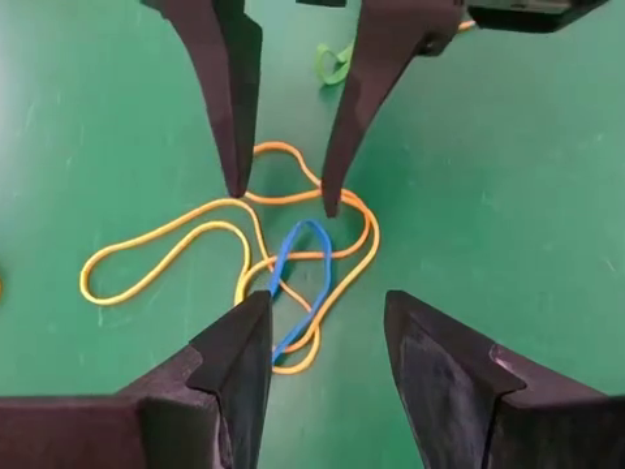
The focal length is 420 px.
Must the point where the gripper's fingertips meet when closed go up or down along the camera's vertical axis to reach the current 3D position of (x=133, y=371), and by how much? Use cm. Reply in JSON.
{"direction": "down", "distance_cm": 3.8}

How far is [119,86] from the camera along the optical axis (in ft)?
0.809

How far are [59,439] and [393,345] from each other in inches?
3.00

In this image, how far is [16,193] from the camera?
0.222 meters

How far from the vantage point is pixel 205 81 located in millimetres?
151

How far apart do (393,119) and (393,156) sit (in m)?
0.023

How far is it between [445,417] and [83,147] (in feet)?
0.761

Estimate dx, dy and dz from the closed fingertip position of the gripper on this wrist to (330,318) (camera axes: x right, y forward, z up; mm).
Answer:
(3, 64, -14)

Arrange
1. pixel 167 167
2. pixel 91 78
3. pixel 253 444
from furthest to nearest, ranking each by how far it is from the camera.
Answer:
pixel 91 78, pixel 167 167, pixel 253 444

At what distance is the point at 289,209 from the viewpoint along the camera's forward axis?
0.647ft

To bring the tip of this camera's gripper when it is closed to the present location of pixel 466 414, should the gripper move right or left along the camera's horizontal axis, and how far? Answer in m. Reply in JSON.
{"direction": "right", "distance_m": 0.020}

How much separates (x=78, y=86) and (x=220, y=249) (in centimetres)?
15.3

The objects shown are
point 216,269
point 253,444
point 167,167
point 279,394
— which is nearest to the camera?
point 253,444

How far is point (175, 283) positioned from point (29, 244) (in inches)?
3.41

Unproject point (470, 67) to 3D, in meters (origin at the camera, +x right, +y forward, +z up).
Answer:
(0.081, 0.220, 0.086)

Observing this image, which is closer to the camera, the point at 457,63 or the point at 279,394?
the point at 279,394

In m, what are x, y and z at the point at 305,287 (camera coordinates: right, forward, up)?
(-0.003, 0.179, -0.022)

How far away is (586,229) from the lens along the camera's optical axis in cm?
17.7

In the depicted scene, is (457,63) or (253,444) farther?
(457,63)

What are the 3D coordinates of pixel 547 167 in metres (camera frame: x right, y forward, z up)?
(0.104, 0.192, 0.030)

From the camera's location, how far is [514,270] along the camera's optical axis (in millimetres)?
174

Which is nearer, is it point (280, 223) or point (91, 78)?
point (280, 223)

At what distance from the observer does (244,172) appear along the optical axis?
169mm

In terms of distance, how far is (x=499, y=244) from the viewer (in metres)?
0.179

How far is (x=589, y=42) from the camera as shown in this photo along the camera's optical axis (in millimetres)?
218

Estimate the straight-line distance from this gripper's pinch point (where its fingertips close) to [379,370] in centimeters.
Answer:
6.6
